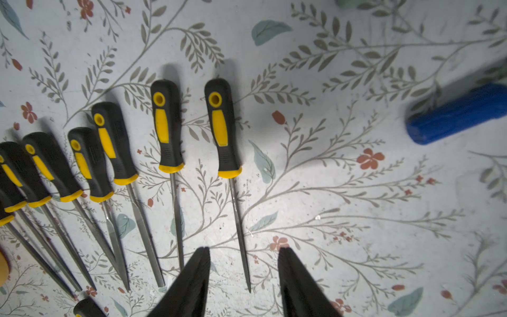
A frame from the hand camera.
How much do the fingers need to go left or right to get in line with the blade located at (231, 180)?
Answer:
Left: 0.012 metres
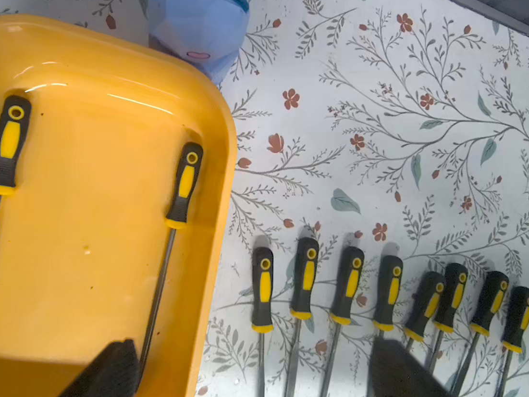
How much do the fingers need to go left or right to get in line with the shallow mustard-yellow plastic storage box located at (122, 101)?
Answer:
Left: 0.094 metres
